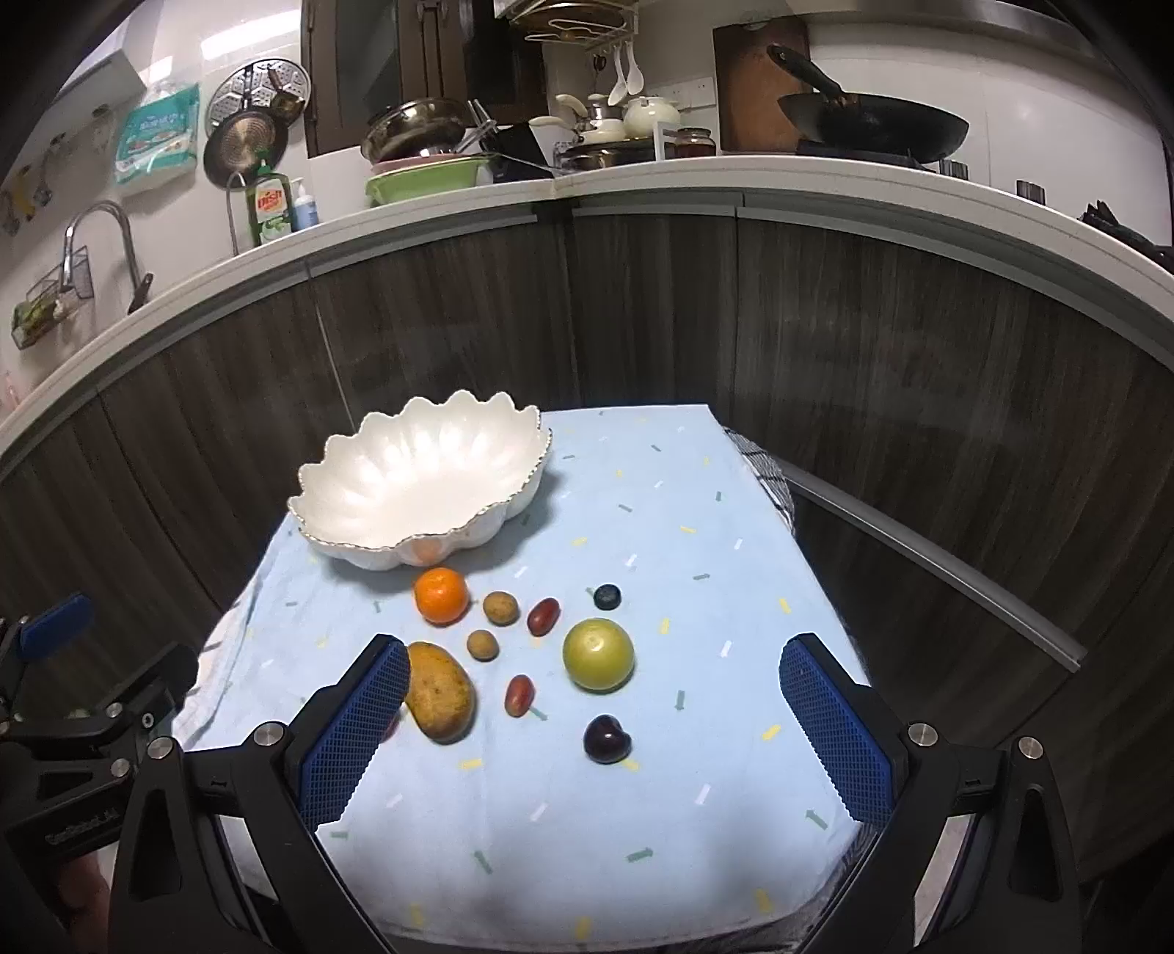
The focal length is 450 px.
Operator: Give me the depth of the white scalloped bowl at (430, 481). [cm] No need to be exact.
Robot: 50 cm.
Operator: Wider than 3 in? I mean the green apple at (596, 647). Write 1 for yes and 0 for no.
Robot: 0
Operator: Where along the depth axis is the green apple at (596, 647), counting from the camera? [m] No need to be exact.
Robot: Roughly 0.27 m.
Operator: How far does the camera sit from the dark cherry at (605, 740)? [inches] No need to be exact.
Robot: That's 9 in.
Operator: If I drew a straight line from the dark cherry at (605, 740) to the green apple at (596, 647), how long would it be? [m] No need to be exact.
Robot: Approximately 0.06 m.
